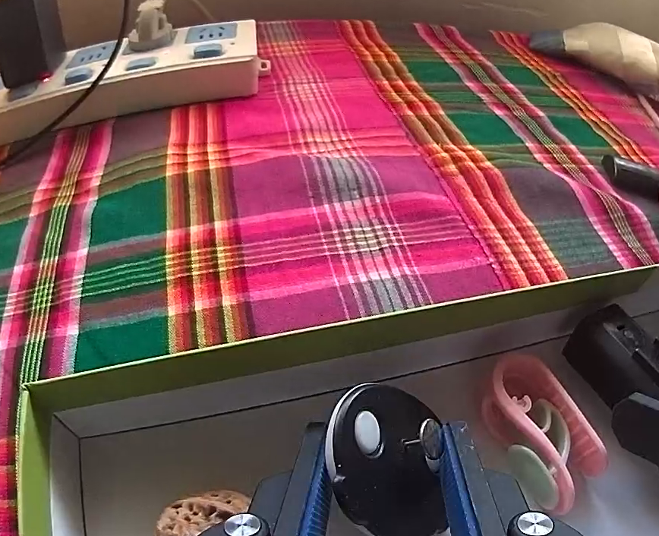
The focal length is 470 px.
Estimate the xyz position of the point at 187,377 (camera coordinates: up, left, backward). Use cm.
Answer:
(-2.8, 3.8, -11.7)

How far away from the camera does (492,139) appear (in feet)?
0.826

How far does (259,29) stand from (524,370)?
1.093 feet

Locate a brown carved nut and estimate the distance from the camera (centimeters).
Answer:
[194,513], 9.5 centimeters

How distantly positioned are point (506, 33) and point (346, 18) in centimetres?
15.7

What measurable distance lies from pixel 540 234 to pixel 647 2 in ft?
1.569

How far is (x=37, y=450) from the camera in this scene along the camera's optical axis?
98 mm

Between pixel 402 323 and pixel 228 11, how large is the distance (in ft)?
1.314

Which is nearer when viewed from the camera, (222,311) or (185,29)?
(222,311)

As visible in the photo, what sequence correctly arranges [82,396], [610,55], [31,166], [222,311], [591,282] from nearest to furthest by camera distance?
[82,396] → [591,282] → [222,311] → [31,166] → [610,55]

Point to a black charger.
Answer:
[24,31]

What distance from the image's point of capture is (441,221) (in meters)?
0.199

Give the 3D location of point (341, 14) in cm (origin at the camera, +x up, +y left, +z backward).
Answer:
(25.5, -0.5, -42.3)

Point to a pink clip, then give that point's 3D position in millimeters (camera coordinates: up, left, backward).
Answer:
[537, 437], at (-47, -57, -115)

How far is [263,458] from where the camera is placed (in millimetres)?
127

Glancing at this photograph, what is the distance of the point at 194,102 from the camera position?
0.261 m

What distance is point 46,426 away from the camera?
0.350 feet

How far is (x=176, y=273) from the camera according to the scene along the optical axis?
0.174 m

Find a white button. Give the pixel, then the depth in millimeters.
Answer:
(367, 432), 105 millimeters

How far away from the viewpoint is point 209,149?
228 millimetres

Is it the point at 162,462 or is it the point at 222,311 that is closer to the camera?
the point at 162,462
